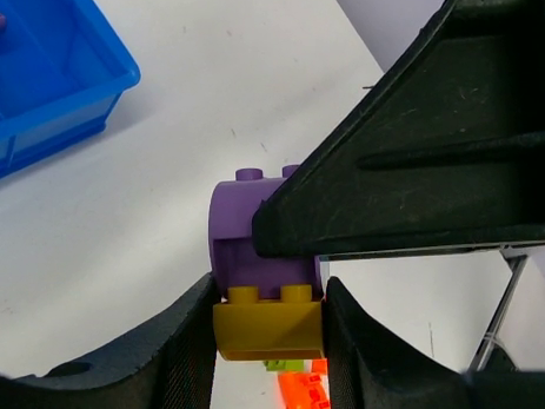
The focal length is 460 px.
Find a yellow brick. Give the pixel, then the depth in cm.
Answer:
[266, 331], 12.7 cm

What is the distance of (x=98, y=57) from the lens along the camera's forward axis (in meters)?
0.341

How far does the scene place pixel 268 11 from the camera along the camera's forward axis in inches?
22.01

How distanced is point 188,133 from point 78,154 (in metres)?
0.104

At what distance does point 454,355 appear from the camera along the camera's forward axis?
0.553 metres

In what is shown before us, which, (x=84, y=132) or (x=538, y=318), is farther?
(x=538, y=318)

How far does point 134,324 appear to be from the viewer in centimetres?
35.7

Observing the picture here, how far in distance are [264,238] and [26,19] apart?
1.163ft

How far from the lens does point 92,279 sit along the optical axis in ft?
1.150

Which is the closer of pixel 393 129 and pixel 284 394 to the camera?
pixel 393 129

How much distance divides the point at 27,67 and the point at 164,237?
0.170 metres

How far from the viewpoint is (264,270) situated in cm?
13.5

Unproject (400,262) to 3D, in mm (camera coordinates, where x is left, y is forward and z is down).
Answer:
(-155, 549, 70)

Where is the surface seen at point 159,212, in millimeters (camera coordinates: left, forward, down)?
(96, 399, 7)

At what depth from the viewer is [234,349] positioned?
12.8 centimetres

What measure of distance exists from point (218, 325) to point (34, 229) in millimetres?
265

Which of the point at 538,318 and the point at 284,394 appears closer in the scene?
the point at 284,394

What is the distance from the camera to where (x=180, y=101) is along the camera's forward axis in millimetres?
447
